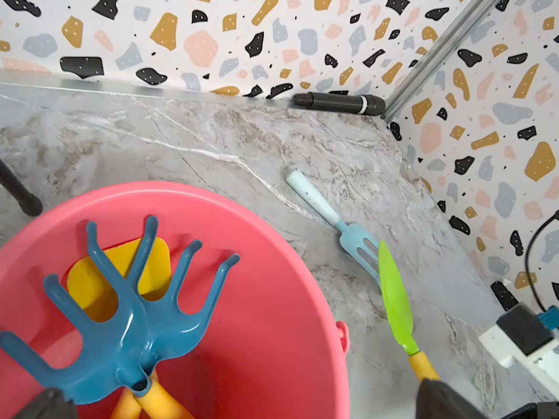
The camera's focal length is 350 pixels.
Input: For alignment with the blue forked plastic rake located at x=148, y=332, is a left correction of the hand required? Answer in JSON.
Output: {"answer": true}
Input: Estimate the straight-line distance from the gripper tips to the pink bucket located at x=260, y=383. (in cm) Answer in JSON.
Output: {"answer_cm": 21}
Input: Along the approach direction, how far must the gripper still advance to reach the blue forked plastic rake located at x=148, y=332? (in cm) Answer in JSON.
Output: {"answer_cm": 13}
